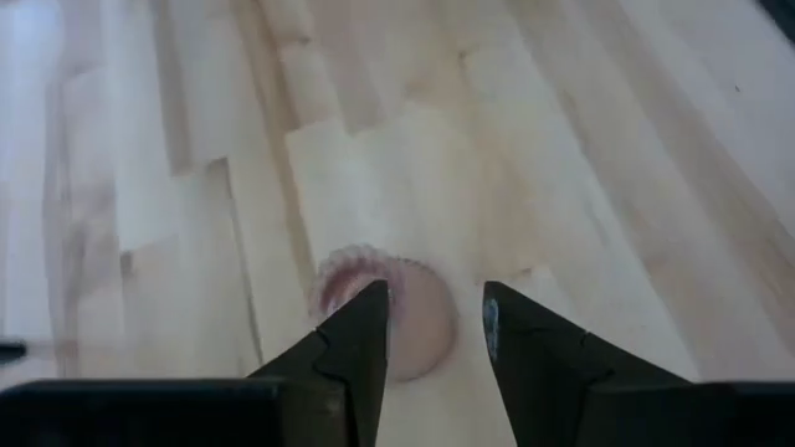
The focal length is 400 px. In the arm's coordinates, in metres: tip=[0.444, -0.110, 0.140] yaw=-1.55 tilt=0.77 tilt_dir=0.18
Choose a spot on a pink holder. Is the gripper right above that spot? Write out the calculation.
Pink holder: at (416, 316)
Where the gripper would land: (455, 349)
Gap right in the picture ≈ -0.021 m
Gap up in the picture ≈ 0.018 m
Picture right, in the arm's axes = (cos(yaw), sin(yaw)) = (cos(-1.55), sin(-1.55)) = (0.021, -1.000)
Picture up, in the arm's axes = (-sin(yaw), cos(yaw)) = (1.000, 0.021)
Move = gap right × picture right + gap up × picture up = -0.021 × (0.021, -1.000) + 0.018 × (1.000, 0.021) = (0.018, 0.021) m
Goal = tip + move = (0.444, -0.110) + (0.018, 0.021) = (0.462, -0.089) m
Distance to move = √(0.018² + 0.021²) = 0.028 m
Lined up (within 0.02 m)? 0.028 ≥ 0.02, so no
